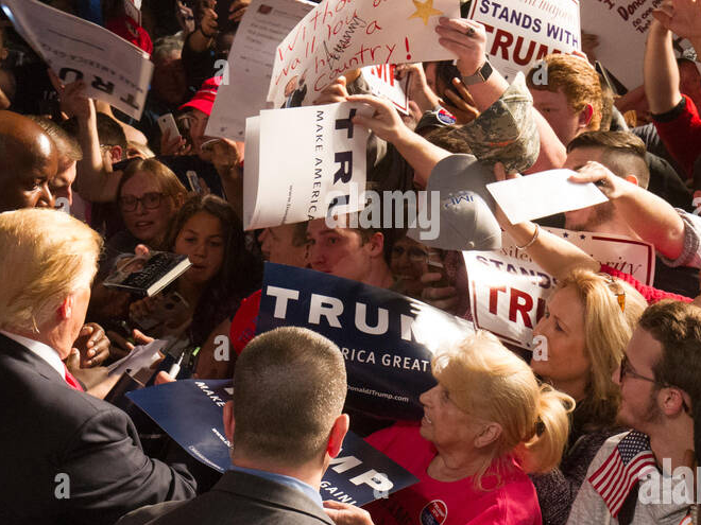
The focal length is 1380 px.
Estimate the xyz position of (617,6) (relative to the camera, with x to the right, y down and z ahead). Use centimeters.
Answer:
(102, -98, 525)

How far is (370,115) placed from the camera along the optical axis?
12.0 ft

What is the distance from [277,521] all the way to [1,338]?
961 mm

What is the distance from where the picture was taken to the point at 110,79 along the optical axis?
4.80 meters

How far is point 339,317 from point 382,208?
648 mm

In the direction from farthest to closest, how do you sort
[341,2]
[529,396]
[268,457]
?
[341,2] > [529,396] > [268,457]

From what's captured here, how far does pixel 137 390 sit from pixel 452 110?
2.11 m

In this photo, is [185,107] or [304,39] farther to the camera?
[185,107]

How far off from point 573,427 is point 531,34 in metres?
1.73

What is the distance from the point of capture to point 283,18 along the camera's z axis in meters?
4.31

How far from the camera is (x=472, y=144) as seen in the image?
3.87 meters

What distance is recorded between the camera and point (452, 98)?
484cm

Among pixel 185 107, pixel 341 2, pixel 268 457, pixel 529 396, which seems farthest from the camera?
pixel 185 107

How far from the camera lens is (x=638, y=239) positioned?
12.4 feet

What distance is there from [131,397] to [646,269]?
1.43 metres

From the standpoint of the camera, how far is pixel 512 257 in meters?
3.58

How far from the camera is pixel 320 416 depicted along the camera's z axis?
8.18 ft

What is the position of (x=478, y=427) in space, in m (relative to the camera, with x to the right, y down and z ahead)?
(0.28, 0.36, 2.96)

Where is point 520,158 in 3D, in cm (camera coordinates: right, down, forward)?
(48, -30, 391)

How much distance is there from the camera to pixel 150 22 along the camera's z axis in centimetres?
915

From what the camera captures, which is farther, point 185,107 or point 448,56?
point 185,107

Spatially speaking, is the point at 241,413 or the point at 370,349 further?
the point at 370,349

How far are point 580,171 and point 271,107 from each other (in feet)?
2.93
